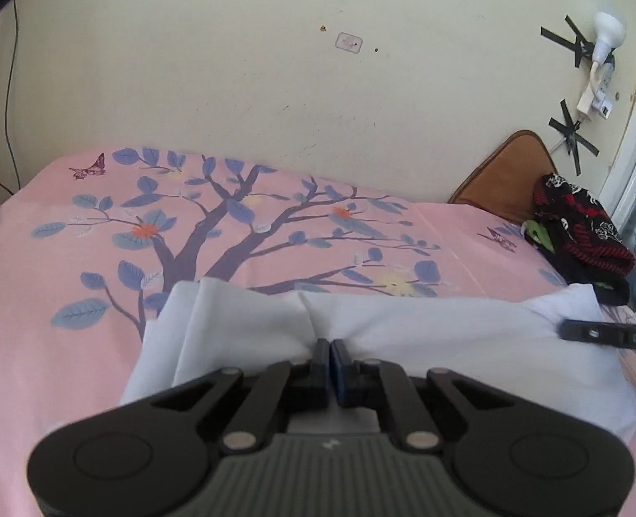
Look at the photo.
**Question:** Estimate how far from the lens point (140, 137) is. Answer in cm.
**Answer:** 35.4 centimeters

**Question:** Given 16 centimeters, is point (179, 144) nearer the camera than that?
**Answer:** no

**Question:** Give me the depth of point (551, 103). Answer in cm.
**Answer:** 40.8 centimeters

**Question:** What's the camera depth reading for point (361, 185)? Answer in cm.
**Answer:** 46.3 centimeters

